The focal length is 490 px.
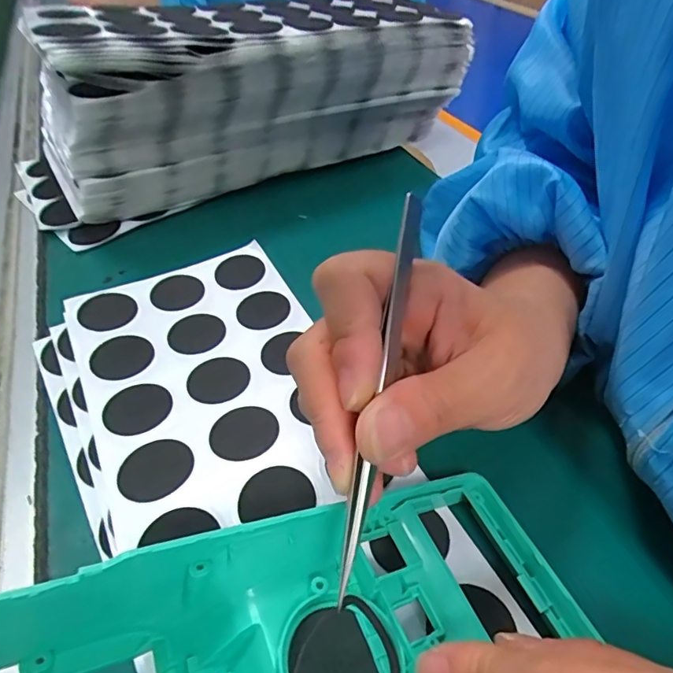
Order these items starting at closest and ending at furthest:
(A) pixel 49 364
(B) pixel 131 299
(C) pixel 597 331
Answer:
(C) pixel 597 331 → (A) pixel 49 364 → (B) pixel 131 299

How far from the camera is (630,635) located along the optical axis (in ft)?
0.500

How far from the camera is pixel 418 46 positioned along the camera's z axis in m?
0.375

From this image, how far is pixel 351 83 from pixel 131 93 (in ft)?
0.501

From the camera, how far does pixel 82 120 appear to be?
0.293m

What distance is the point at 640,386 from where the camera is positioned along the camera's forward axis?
162 millimetres

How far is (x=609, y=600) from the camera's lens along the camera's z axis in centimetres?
16.4

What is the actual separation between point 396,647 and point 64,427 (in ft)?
0.567

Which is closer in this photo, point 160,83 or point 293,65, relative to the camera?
point 160,83

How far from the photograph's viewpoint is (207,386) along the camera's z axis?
0.238 meters

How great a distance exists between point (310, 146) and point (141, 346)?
21.7 cm

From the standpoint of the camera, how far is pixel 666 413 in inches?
5.94

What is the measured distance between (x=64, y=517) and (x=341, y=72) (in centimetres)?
32.3

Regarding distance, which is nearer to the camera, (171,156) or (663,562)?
(663,562)

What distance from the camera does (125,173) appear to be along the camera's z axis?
1.082ft

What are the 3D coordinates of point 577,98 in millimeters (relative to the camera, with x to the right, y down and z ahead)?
(120, -118, 238)

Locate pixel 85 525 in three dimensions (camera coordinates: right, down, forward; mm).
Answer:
(-98, 75, 199)

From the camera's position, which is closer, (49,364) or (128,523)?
(128,523)

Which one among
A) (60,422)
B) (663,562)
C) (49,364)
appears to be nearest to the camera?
(663,562)

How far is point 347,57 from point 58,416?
294 mm

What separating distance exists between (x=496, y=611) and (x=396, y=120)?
0.381m

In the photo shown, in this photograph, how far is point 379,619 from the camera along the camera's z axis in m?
0.154

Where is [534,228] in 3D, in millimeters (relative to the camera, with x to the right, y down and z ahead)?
(89, -48, 216)
